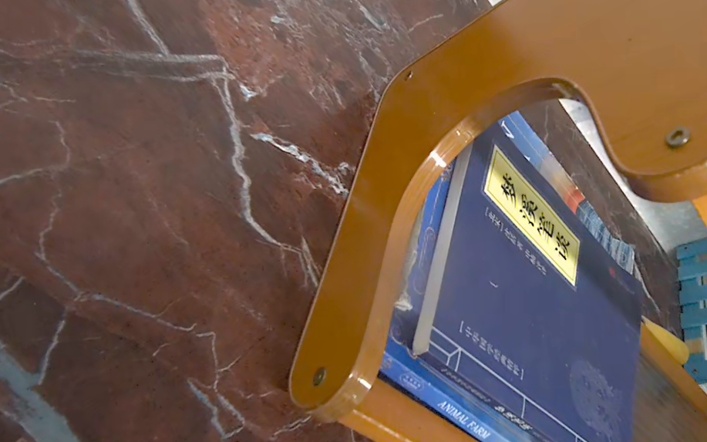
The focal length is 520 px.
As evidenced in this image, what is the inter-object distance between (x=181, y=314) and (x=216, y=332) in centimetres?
1.4

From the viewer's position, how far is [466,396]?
0.23 meters

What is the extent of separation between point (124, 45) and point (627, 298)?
1.020 ft

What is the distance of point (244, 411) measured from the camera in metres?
0.20

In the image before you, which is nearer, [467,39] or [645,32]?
[645,32]

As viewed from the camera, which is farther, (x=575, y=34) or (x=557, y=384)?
(x=557, y=384)

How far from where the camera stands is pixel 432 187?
22.8cm

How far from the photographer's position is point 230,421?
192 mm

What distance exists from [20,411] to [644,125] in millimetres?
185

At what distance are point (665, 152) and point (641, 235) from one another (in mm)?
511

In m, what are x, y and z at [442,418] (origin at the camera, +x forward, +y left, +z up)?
(0.226, -0.040, -0.081)

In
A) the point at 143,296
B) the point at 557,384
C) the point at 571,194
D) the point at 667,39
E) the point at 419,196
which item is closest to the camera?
the point at 667,39

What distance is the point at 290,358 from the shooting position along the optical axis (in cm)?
21.4

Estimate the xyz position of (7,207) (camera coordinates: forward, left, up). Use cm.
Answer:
(17.0, 9.6, 0.4)

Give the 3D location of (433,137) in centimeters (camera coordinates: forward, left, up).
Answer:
(22.7, -3.7, 3.5)

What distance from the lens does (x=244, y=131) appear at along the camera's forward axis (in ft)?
0.76

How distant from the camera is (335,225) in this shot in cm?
25.0

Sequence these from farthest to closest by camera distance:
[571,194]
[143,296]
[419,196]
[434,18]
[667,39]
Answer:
1. [434,18]
2. [571,194]
3. [419,196]
4. [143,296]
5. [667,39]

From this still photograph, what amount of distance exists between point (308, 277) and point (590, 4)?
0.16 m

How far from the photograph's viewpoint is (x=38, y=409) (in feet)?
0.52

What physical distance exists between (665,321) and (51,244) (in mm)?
578

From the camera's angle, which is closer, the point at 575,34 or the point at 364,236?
the point at 575,34

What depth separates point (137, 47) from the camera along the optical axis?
0.695 ft
